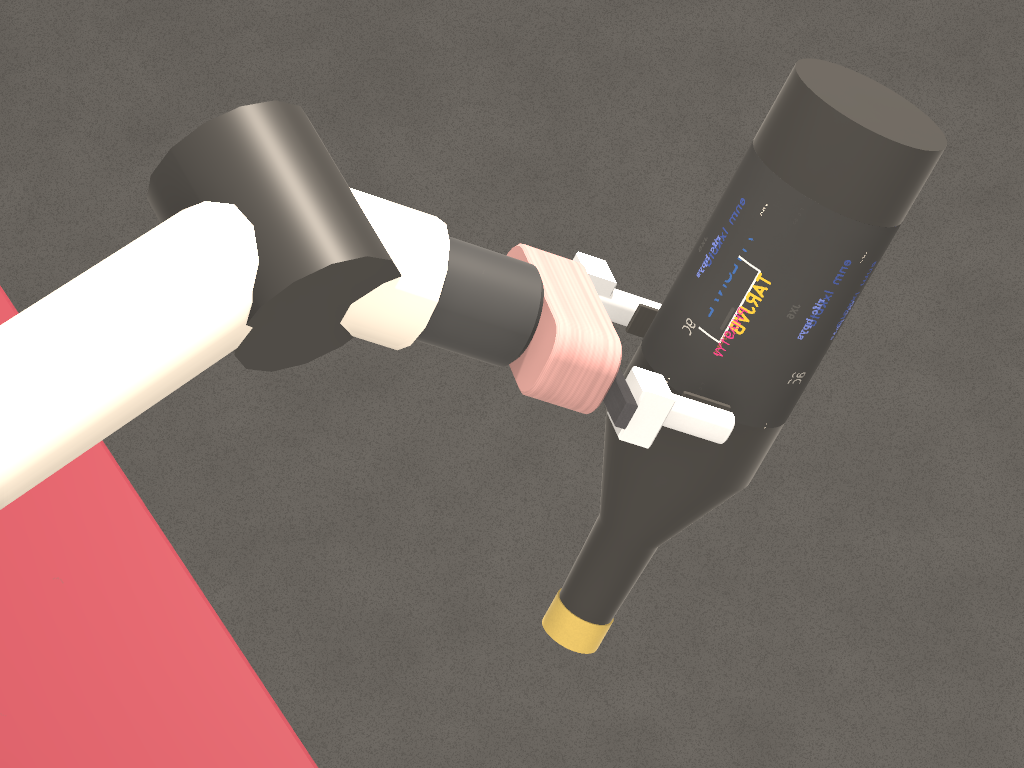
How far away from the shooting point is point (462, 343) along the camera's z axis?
4.396 ft

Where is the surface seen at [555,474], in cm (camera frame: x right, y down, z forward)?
(3.7, 7.7, 260.3)

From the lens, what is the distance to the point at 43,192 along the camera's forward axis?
2.719 metres

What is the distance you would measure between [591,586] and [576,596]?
0.010 m

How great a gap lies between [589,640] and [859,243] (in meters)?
0.244

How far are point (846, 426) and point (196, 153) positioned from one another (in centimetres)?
140.3

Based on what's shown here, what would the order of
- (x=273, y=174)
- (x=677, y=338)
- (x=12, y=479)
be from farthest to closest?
(x=677, y=338) → (x=273, y=174) → (x=12, y=479)

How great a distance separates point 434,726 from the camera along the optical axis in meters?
2.505

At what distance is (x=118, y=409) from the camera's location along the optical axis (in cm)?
122.7

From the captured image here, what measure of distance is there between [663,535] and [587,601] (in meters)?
0.052

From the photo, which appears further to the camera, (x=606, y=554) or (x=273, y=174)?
(x=606, y=554)

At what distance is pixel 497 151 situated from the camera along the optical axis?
274.0 centimetres

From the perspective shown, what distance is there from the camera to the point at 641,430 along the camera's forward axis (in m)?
1.334

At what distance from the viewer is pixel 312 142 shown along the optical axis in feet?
4.295

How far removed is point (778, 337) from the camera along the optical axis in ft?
4.446

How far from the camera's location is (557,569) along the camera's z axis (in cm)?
256.6

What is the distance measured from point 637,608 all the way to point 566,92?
0.505m

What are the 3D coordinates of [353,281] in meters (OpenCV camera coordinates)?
(-0.067, -0.043, 1.290)

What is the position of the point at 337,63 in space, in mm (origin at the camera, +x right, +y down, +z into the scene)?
(-159, -292, 2779)

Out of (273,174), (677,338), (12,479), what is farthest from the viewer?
(677,338)

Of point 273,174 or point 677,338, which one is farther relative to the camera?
point 677,338

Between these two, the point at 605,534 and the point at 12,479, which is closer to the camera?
the point at 12,479

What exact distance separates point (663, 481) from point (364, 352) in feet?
4.199
